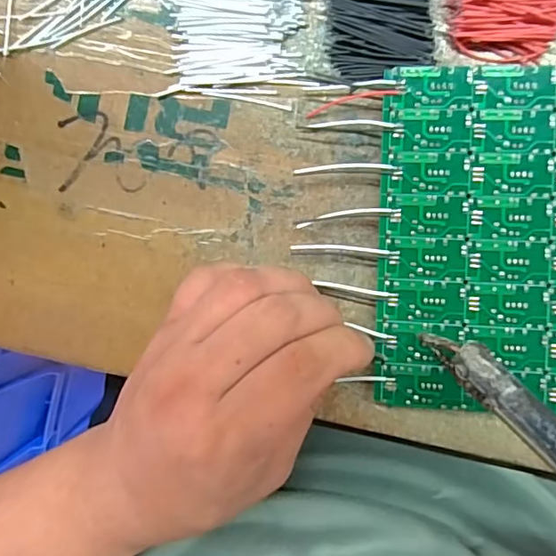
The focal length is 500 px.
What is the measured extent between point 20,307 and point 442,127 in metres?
0.229

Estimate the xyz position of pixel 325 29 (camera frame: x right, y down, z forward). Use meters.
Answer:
(0.023, -0.121, 0.228)

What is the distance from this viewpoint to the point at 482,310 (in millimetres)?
220

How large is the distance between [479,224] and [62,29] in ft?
0.741

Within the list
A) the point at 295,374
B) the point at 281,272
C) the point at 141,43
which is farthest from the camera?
the point at 141,43

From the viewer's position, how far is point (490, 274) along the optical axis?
8.55 inches

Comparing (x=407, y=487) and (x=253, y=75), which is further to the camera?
(x=407, y=487)

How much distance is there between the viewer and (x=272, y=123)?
23.9 centimetres

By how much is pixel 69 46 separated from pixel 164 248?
4.43 inches

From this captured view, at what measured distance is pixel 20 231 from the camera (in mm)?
268

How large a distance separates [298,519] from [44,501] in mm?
110

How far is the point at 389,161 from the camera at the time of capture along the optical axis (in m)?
0.220

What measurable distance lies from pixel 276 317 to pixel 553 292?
125 millimetres

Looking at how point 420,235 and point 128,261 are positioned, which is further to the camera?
point 128,261

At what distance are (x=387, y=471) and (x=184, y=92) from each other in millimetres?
220

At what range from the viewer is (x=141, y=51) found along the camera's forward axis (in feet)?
0.803

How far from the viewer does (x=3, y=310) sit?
0.275 m

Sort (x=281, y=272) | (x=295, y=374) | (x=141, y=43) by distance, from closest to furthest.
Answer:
1. (x=295, y=374)
2. (x=281, y=272)
3. (x=141, y=43)

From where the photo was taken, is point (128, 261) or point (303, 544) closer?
point (303, 544)

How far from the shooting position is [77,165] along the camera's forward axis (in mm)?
259

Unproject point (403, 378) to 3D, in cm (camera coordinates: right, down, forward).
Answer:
(5.9, 4.6, 23.2)

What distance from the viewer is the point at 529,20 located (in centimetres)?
20.2

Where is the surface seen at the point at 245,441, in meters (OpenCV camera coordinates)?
(-0.011, 0.057, 0.187)
